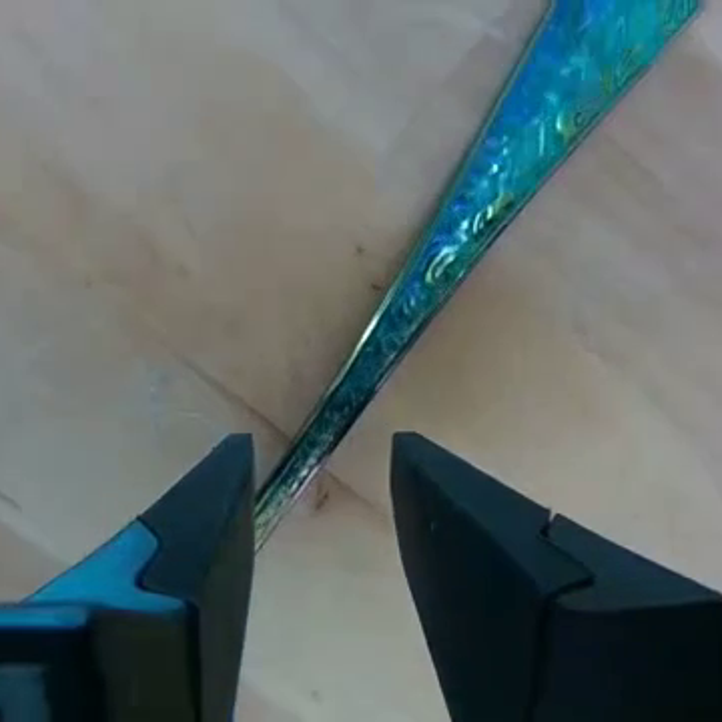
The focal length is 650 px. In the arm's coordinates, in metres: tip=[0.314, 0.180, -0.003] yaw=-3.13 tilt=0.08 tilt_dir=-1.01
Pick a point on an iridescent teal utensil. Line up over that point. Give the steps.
Iridescent teal utensil: pixel (480, 201)
Going straight down, the gripper lands at: (337, 455)
Offset right in the image ≈ 0.021 m
Offset up in the image ≈ 0.044 m
Image right, in the arm's axes = (cos(yaw), sin(yaw)) = (cos(-3.13), sin(-3.13)) = (-1.000, -0.012)
Image up, in the arm's axes = (-sin(yaw), cos(yaw)) = (0.012, -1.000)
Move = offset right × image right + offset up × image up = 0.021 × (-1.000, -0.012) + 0.044 × (0.012, -1.000) = (-0.020, -0.044) m
Goal = tip + move = (0.314, 0.180) + (-0.020, -0.044) = (0.294, 0.136) m
Length of the move = √((-0.020)² + (-0.044)²) = 0.048 m
Lined up to begin with (within 0.02 m)? 0.048 ≥ 0.02, so no
